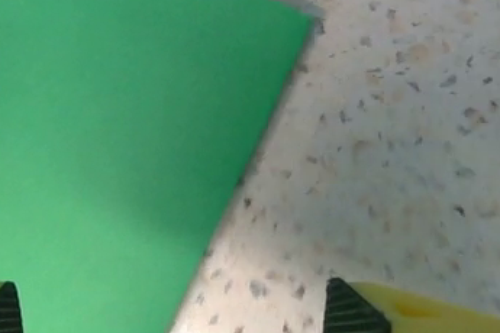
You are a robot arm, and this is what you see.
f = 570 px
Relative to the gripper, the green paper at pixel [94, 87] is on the left.
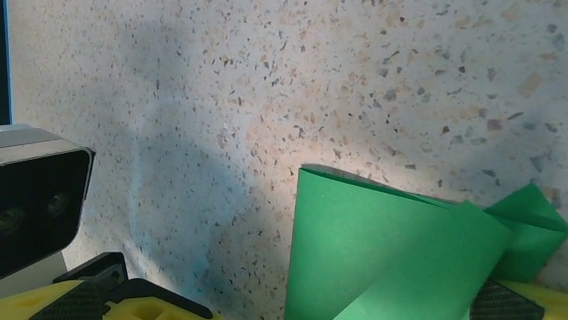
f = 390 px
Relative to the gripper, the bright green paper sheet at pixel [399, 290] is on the right.
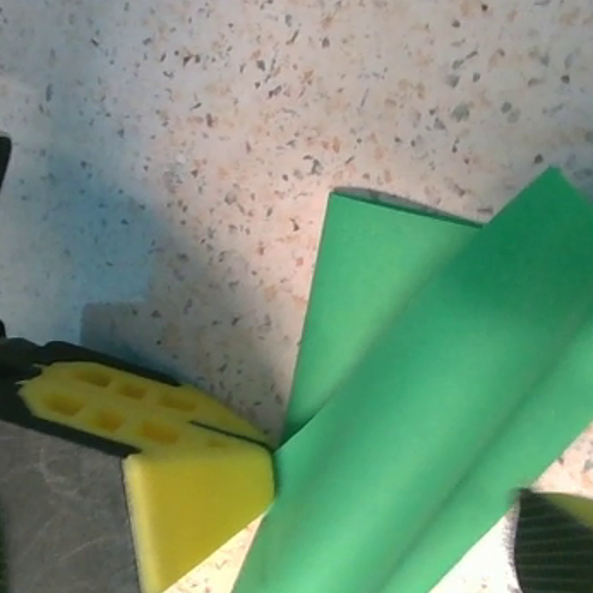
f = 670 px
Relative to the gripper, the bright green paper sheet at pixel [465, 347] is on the right.
